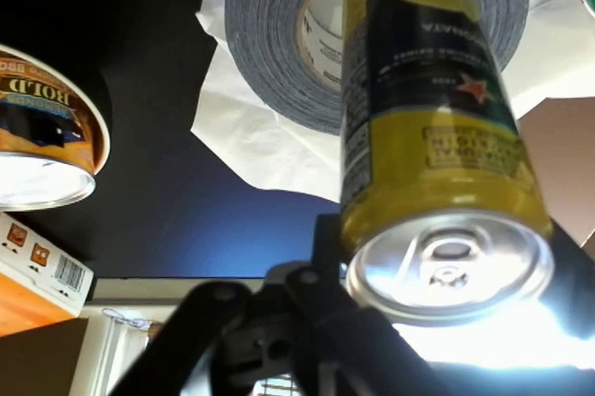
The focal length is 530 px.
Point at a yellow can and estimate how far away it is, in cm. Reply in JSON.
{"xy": [441, 202], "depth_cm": 12.9}
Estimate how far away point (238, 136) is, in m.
0.386
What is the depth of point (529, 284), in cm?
14.4
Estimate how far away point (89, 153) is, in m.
0.301
